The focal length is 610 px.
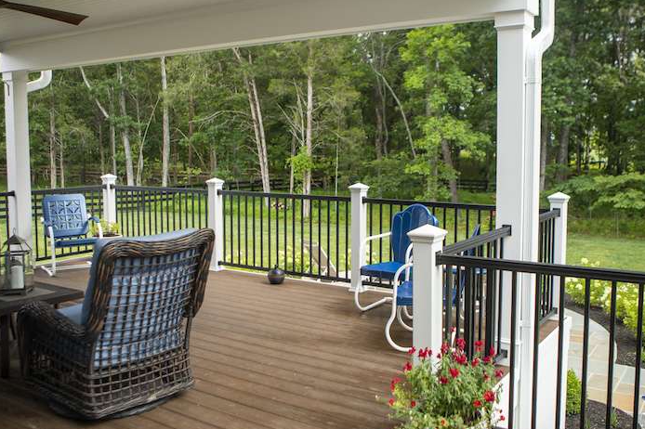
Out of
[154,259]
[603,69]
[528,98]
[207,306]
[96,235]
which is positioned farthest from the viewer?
[603,69]

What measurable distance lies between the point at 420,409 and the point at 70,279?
5.16m

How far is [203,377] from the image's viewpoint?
3.83m

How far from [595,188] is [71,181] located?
1752cm

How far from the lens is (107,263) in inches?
117

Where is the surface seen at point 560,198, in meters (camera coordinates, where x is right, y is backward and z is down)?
(2.13, -5.30, -0.14)

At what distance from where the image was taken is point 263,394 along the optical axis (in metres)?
3.55

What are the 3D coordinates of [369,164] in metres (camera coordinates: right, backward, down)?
(1.42, -18.21, -1.50)

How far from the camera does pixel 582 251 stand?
44.1ft

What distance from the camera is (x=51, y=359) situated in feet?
11.1

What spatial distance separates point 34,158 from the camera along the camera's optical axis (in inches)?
829

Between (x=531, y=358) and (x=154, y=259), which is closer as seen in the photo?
(x=154, y=259)

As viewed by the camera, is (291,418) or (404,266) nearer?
(291,418)

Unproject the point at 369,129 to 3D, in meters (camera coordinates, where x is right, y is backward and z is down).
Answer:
(1.49, -19.01, -2.67)

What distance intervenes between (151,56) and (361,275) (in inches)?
132

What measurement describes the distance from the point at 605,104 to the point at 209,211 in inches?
487

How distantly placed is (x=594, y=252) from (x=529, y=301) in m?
9.93

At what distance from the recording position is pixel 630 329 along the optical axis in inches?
316

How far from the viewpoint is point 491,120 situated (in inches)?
630

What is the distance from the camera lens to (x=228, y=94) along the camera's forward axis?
1874cm

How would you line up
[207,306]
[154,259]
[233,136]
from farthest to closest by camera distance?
1. [233,136]
2. [207,306]
3. [154,259]

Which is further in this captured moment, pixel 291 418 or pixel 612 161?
pixel 612 161

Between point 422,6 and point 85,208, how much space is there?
466 centimetres
